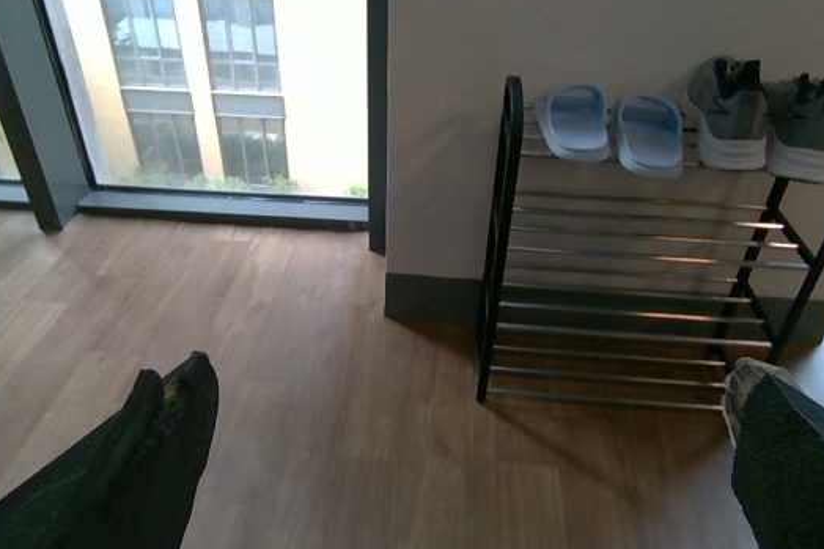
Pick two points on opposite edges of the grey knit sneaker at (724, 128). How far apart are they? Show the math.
Real size ~ 15.4 cm
Opposite edges: (724, 57), (724, 169)
Size in pixels = 169 - 57 = 112 px
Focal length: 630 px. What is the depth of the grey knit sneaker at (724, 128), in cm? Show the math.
Depth = focal length * real size / size in pixels = 630 * 15.4 / 112 = 86.6 cm
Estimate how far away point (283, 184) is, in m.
1.613
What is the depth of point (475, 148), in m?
1.029
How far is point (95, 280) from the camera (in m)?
1.368
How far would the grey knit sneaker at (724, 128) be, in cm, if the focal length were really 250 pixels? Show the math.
Depth = focal length * real size / size in pixels = 250 * 15.4 / 112 = 34.4 cm
